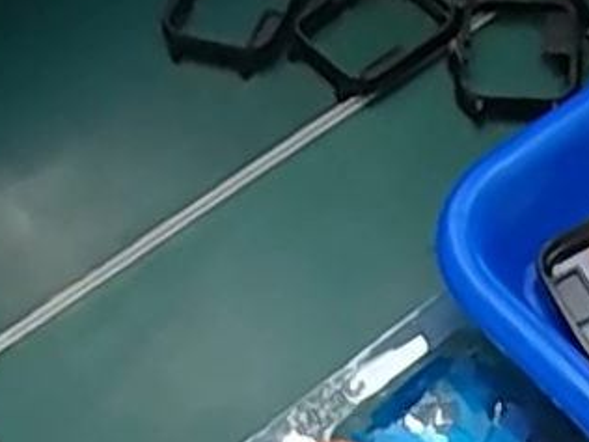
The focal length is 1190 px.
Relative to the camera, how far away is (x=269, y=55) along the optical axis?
36.3 cm

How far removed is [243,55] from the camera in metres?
0.362

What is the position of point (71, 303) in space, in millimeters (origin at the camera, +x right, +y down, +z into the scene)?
(-57, 22, 328)

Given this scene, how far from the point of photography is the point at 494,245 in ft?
0.934

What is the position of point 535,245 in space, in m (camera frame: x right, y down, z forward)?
(0.059, 0.006, 0.290)

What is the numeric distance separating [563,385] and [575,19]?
0.139m

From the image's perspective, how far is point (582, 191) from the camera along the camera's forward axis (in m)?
0.295

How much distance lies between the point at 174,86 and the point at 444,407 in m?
0.134

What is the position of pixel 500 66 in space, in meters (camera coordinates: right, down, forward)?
(0.061, -0.046, 0.350)

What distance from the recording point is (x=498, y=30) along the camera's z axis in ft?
1.179

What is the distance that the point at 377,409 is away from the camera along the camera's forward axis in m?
0.288

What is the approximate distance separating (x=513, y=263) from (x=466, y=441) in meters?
0.045

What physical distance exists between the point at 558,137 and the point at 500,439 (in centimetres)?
7.6

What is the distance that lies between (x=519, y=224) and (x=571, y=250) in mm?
16

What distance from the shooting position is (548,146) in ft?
0.951

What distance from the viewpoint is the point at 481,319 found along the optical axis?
0.267 meters

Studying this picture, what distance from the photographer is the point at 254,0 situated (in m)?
0.374

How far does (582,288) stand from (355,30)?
12.3cm
